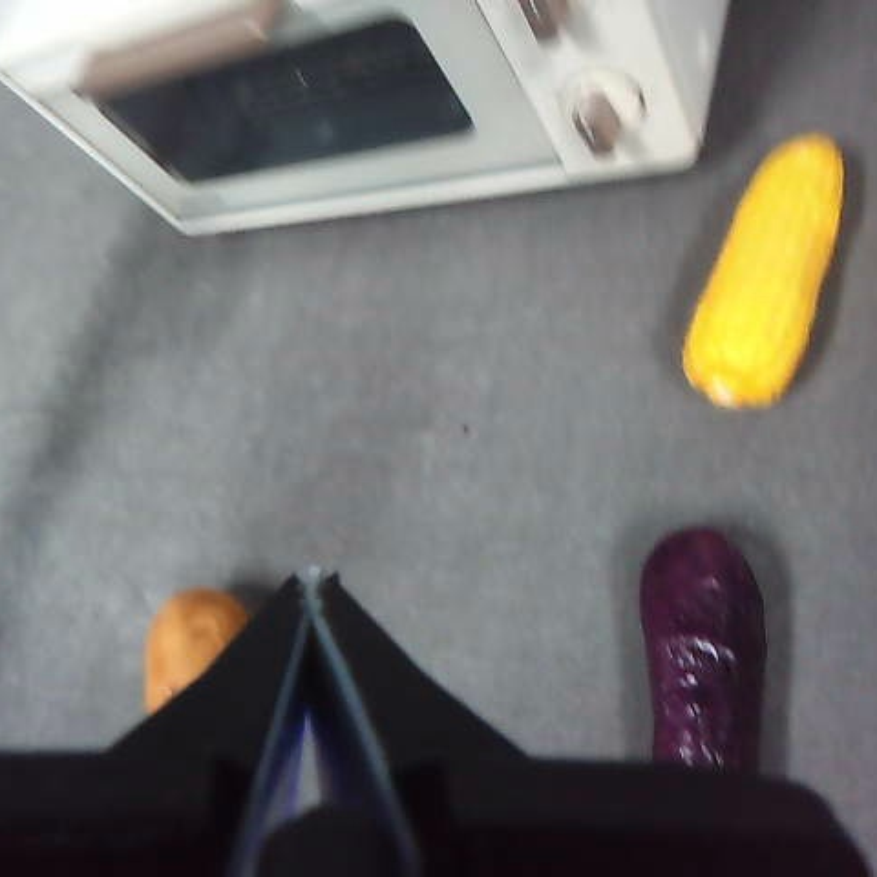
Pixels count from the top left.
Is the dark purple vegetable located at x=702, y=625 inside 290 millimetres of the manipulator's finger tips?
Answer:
Yep.
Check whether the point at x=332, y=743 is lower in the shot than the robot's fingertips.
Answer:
Yep.
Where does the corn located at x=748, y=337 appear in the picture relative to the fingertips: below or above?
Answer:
Above.
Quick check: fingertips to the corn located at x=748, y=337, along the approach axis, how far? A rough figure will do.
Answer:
~216 millimetres.
